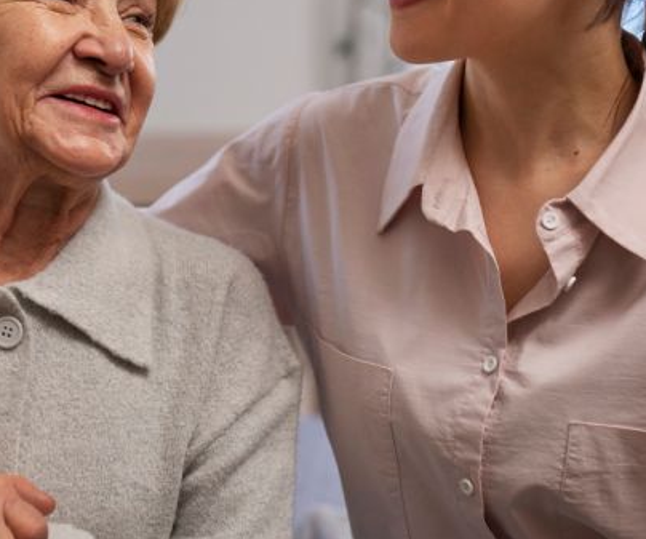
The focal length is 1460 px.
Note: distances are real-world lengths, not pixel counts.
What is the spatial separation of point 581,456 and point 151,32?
1.94ft

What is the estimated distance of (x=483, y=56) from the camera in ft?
4.67

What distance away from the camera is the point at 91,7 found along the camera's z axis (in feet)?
4.48

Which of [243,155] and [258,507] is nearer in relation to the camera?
[258,507]

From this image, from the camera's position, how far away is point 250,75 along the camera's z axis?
13.3 feet

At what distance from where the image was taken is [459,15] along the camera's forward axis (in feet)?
4.50

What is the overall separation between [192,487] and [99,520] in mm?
92

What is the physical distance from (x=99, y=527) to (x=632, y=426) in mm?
506

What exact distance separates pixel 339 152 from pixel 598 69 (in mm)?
290

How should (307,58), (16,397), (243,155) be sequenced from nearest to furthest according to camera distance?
(16,397), (243,155), (307,58)

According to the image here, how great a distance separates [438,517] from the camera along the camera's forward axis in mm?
1473

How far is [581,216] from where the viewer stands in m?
1.41

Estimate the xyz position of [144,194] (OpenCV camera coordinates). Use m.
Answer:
(-0.48, -0.20, 3.89)

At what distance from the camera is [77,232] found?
1.44m

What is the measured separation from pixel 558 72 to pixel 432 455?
0.39 metres

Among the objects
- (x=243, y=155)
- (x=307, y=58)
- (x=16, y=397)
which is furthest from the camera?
(x=307, y=58)

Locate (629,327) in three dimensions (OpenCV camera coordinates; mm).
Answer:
(287, 54, 1381)

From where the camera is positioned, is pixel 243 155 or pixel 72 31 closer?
pixel 72 31

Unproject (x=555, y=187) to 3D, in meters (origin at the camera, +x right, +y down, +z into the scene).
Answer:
(0.23, -0.08, 1.46)

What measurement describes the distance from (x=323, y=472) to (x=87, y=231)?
1311 millimetres

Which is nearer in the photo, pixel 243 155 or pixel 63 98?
pixel 63 98

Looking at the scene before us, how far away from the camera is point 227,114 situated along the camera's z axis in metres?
4.07

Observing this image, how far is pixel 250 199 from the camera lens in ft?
5.33
